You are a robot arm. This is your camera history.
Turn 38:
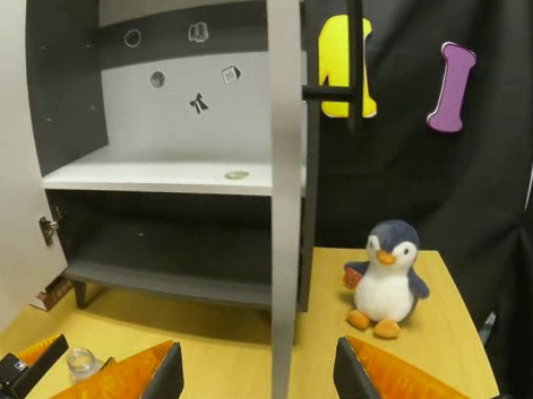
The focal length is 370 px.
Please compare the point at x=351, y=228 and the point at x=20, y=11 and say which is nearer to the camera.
point at x=20, y=11
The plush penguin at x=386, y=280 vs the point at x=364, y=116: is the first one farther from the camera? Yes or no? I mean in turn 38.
No
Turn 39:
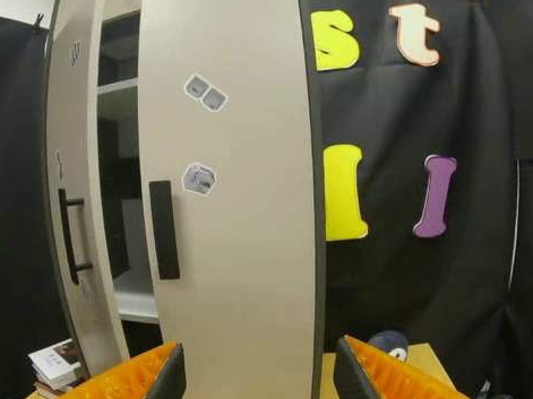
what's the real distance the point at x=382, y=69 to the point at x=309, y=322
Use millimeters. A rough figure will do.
912
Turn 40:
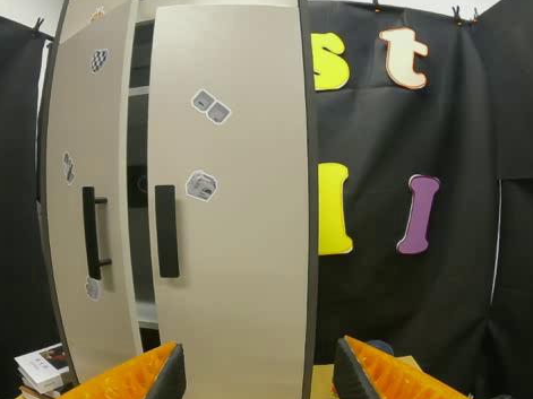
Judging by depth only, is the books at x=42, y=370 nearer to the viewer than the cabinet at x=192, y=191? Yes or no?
No
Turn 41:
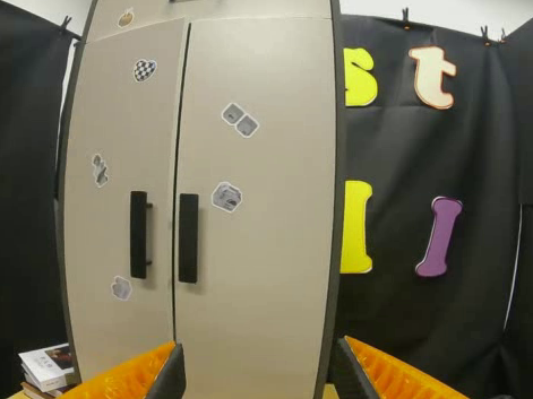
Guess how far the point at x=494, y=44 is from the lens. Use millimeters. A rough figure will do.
1167
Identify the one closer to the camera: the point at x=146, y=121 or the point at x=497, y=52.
point at x=146, y=121
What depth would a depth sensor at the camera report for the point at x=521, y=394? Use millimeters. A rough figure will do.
923
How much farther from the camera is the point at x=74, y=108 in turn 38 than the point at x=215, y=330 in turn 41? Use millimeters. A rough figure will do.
143
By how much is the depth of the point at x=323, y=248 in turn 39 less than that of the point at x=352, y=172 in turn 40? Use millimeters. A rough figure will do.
569
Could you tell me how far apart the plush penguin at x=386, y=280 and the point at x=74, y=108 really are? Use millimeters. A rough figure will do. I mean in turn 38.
759
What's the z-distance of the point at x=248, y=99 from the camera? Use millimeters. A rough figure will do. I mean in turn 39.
477
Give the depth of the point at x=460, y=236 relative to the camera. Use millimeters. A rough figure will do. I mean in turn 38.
1161
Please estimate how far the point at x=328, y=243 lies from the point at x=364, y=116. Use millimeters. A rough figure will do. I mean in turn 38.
478
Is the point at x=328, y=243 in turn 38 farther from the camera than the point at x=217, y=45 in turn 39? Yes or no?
Yes
